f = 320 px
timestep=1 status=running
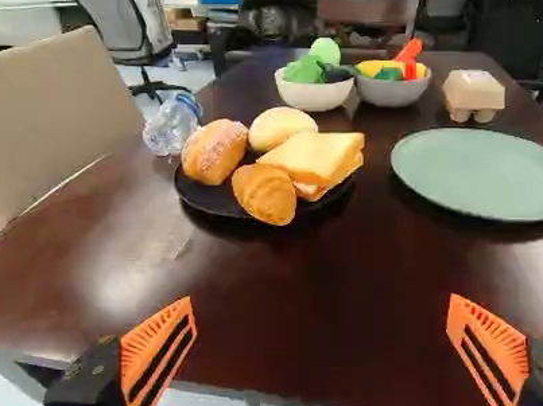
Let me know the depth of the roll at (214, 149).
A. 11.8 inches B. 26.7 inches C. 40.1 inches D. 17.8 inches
D
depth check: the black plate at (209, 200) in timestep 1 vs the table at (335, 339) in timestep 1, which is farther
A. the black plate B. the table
A
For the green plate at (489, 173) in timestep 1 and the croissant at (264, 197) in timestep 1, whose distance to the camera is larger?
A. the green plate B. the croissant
A
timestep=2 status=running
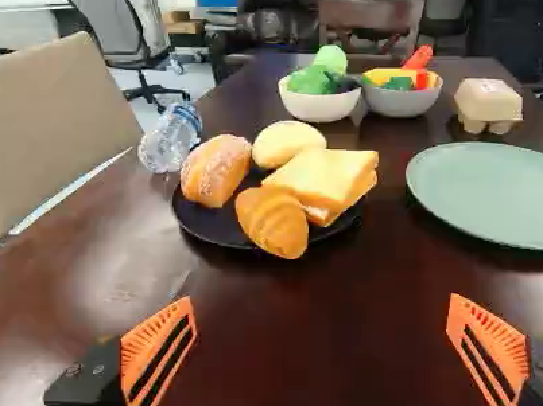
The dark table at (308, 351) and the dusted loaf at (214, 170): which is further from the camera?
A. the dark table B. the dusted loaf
B
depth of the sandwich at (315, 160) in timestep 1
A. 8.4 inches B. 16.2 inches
B
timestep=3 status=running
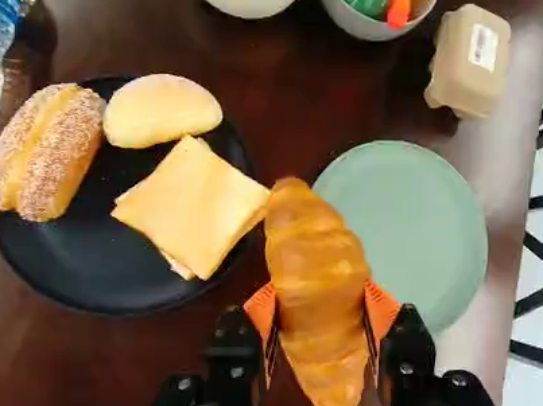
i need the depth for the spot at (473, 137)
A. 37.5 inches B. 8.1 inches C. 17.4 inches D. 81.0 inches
C
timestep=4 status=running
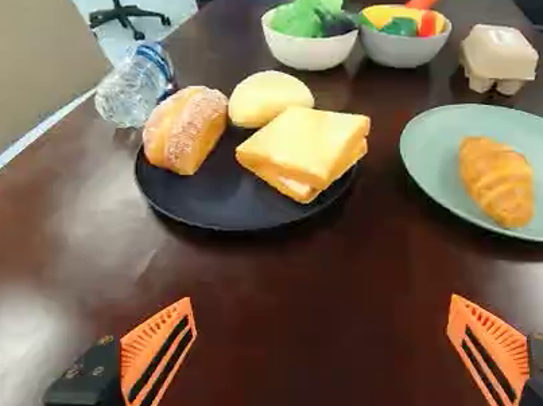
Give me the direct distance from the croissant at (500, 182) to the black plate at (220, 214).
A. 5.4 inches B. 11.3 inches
B
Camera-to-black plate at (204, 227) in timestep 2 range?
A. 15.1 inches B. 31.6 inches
A
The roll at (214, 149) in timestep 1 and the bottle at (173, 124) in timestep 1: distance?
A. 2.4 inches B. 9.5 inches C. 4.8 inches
C
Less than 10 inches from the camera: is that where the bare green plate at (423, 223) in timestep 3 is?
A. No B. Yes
A
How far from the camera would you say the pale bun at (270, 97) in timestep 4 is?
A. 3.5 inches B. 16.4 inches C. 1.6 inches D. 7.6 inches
B
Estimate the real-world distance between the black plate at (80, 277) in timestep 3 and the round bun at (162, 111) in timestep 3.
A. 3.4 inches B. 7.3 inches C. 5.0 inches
B
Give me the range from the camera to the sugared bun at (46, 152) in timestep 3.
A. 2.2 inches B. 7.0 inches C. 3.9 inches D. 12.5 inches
D
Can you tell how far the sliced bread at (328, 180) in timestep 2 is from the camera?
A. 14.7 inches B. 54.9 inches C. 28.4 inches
A
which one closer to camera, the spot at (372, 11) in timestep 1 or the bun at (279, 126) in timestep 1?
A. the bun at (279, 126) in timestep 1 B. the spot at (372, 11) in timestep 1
A
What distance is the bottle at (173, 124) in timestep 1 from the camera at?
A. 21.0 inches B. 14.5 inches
A
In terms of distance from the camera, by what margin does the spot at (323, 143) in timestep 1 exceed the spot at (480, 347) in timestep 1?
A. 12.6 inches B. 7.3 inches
A
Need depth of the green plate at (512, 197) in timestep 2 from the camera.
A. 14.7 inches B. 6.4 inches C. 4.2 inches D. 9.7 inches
A
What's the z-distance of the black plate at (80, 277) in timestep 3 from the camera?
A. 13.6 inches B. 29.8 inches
A
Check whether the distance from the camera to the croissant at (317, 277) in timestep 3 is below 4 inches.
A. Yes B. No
B
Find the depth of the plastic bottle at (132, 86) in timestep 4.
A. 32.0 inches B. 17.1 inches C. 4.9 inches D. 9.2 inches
B
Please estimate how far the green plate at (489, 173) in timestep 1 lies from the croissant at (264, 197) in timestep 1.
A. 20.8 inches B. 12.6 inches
B
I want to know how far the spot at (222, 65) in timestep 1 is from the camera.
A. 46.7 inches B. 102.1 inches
B
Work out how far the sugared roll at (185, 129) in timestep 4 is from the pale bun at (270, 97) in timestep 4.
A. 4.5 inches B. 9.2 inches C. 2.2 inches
A
